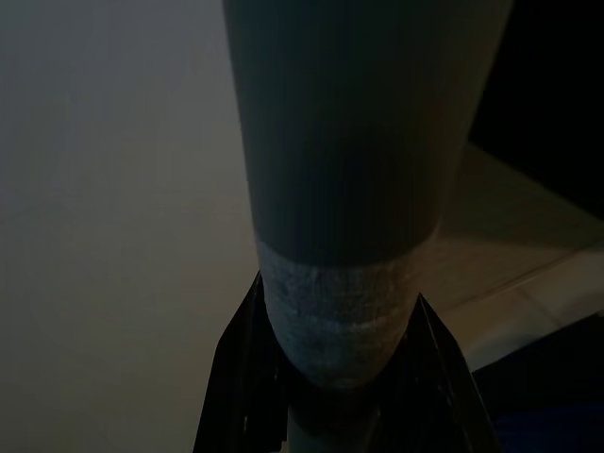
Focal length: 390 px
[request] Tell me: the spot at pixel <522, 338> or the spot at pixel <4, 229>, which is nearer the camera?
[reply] the spot at pixel <4, 229>
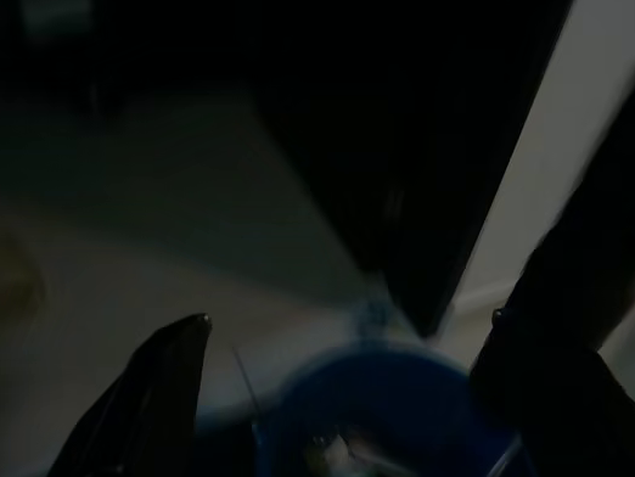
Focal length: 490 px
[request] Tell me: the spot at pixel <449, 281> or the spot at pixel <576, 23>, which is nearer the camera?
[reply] the spot at pixel <576, 23>
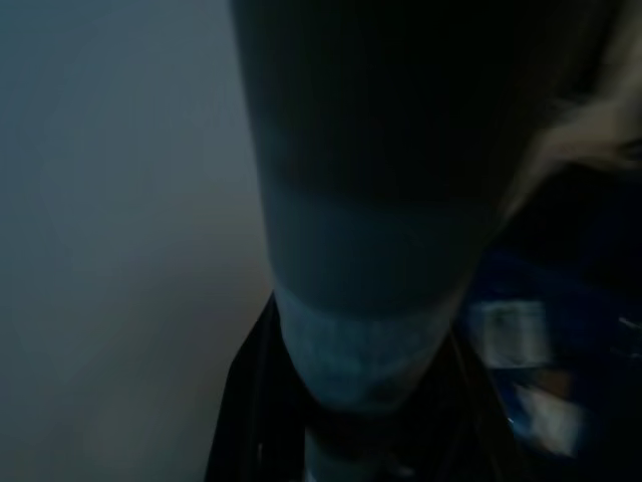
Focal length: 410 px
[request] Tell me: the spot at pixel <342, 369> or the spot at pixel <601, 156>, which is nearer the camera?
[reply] the spot at pixel <342, 369>
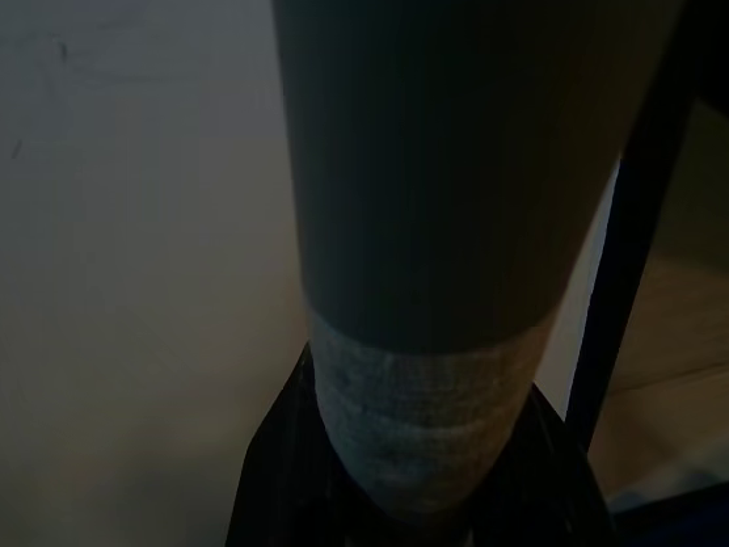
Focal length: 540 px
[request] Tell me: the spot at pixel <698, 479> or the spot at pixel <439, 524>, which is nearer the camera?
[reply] the spot at pixel <439, 524>
